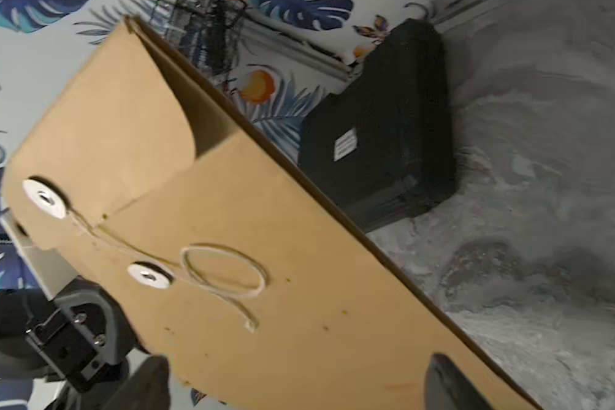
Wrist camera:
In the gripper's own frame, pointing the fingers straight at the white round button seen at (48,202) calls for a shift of 5.2 inches to the left and 1.3 inches down.
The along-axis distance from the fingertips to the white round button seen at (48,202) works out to 4.6 inches.
